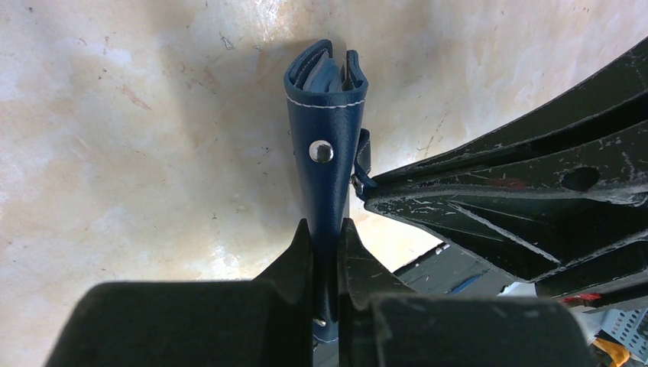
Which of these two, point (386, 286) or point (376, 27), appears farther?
point (376, 27)

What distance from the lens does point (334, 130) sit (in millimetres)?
86

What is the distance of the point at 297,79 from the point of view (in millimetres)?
102

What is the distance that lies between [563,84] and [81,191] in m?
0.312

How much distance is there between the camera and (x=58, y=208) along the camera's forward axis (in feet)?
0.394

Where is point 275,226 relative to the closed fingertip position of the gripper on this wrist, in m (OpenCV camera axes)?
(-0.028, 0.003, 0.024)

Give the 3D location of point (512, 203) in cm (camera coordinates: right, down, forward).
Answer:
(6.9, 0.8, 12.4)

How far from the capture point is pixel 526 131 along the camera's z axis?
0.116m

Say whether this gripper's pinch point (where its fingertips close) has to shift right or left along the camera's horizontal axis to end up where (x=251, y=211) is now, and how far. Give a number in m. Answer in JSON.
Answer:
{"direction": "left", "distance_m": 0.038}

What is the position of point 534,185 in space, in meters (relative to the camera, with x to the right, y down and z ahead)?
(0.066, 0.001, 0.106)

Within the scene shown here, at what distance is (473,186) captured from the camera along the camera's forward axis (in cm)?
11.8

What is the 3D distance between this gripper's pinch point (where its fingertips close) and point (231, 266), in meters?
0.059

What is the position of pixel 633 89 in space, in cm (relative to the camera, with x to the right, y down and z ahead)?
(8.9, -2.7, 9.6)

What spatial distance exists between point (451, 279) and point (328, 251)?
218 mm

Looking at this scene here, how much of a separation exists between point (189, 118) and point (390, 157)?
11.1 centimetres

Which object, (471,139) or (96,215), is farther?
(471,139)

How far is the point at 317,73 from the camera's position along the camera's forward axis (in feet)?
0.357

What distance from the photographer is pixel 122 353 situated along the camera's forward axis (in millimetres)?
30

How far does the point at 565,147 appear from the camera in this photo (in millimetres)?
109

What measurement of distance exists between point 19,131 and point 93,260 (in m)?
0.056

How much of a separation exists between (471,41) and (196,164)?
0.162 metres

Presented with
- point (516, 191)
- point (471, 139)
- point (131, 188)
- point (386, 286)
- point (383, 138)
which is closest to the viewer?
point (386, 286)

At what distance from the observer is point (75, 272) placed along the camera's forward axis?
133 millimetres

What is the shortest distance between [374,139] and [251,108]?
0.234 ft

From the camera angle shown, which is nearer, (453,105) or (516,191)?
(516,191)

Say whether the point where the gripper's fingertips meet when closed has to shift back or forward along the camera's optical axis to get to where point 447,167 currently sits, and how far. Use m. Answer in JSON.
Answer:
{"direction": "back", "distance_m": 0.019}

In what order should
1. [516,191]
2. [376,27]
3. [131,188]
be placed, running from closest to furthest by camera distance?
[516,191] → [131,188] → [376,27]
